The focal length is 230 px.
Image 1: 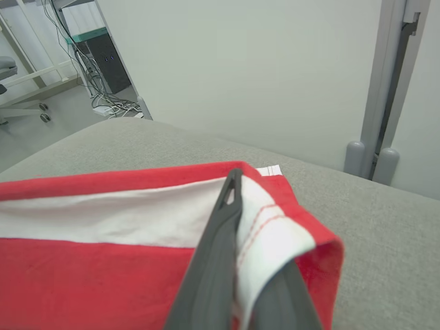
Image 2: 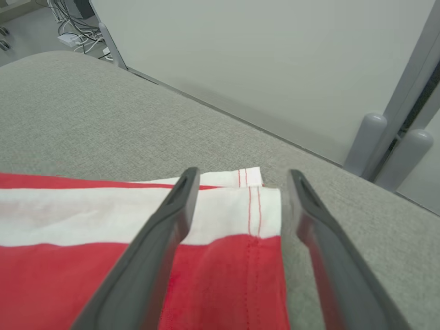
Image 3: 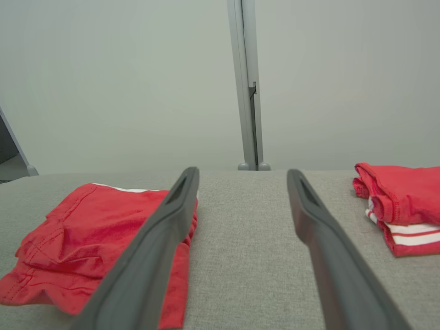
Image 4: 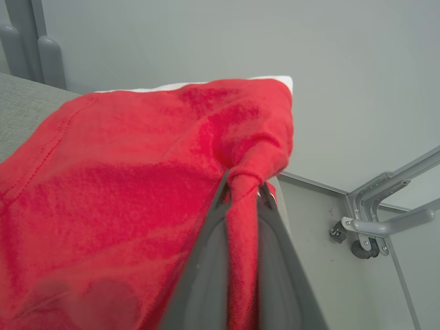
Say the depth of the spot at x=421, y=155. 731 millimeters
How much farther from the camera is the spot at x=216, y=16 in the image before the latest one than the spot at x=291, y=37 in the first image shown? 124 millimeters
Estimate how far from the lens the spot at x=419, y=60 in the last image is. 461 millimeters
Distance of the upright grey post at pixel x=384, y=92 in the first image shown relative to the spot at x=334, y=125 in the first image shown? 131 millimeters
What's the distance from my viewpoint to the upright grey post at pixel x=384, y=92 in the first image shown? 419 millimeters
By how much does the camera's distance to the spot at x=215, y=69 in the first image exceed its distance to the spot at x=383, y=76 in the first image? 293 millimeters
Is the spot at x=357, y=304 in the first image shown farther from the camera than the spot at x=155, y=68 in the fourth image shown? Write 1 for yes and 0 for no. 0
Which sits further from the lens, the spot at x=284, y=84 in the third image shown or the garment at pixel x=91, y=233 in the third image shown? the spot at x=284, y=84 in the third image shown
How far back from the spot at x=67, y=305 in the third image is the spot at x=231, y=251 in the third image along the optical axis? 74 millimeters
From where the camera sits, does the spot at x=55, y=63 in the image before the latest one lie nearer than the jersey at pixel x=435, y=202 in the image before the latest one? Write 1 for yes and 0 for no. 0
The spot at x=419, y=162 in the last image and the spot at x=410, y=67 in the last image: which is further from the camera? the spot at x=419, y=162 in the last image
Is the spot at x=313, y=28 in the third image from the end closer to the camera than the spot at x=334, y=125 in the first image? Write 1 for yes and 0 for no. 1
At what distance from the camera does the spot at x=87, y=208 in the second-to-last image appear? 286 millimeters
